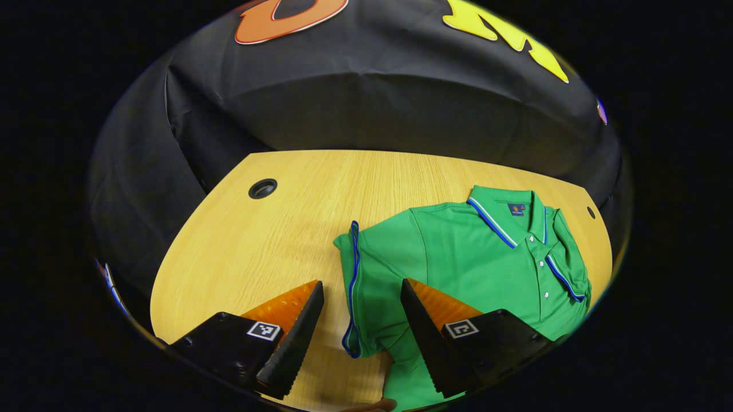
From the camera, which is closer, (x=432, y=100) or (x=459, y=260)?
(x=459, y=260)

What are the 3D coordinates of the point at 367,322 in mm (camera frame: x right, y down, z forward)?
(3, 104, 125)

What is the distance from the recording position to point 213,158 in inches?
14.20

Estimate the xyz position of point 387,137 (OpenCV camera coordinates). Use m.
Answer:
(0.045, -0.163, 0.326)

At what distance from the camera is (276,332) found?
0.061 meters

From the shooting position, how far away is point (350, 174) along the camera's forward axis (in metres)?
0.289

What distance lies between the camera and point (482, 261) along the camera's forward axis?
16.0 cm

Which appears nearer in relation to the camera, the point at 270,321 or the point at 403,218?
the point at 270,321

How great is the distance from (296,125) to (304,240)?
0.273 meters

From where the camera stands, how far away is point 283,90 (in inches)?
9.52

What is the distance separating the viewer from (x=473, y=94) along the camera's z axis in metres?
0.213

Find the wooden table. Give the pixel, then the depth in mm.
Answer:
(257,246), 188 mm

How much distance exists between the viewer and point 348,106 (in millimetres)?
277

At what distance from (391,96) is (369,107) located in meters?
0.046

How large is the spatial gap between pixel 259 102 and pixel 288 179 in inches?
7.99

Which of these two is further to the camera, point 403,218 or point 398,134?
point 398,134

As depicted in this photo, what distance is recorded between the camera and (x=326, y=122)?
1.013ft

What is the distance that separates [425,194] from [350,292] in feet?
0.584
